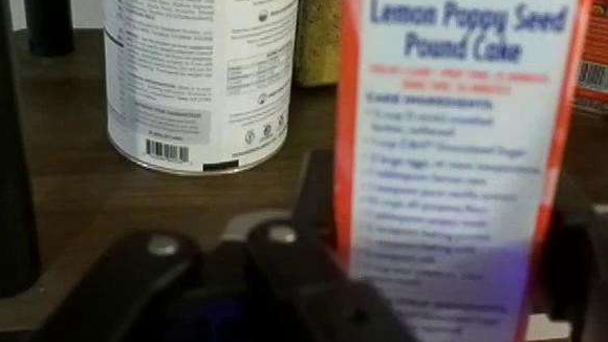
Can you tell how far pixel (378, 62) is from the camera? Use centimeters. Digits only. 11.8
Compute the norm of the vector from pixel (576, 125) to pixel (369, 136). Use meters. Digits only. 0.394
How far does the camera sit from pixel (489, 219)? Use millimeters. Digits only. 131
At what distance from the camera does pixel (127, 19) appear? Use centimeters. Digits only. 36.0
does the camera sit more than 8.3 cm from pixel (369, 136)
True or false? True
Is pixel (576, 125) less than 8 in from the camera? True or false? False
